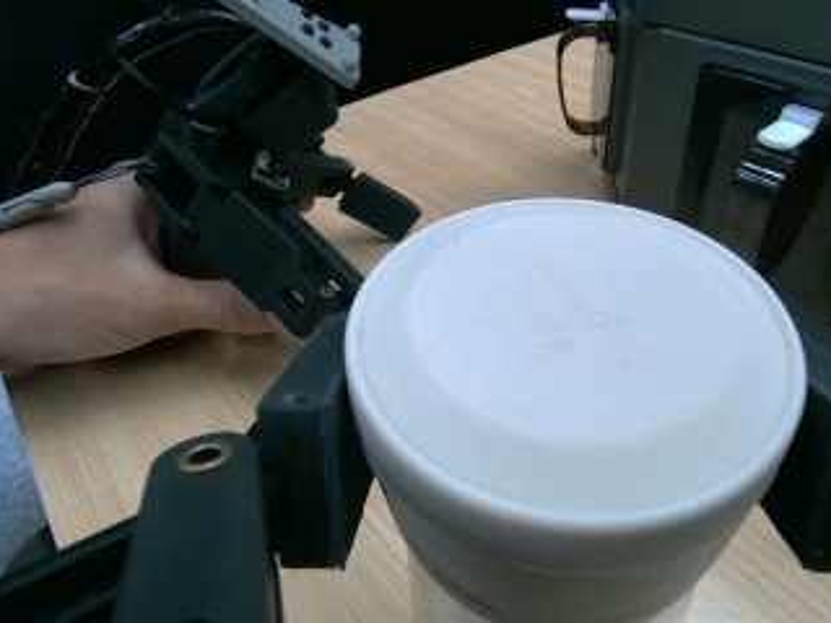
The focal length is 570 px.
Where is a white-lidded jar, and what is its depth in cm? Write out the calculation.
Position in the image: (575, 390)
Opposite edges: (354, 410), (801, 410)
Size in the image = 801 − 354 = 447 px
Real size ≈ 5.2 cm
Depth = focal length × real size / size in the image = 570 × 5.2 / 447 = 6.6 cm
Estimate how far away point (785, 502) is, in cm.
7.8
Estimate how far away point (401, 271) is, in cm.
8.0
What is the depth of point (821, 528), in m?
0.071
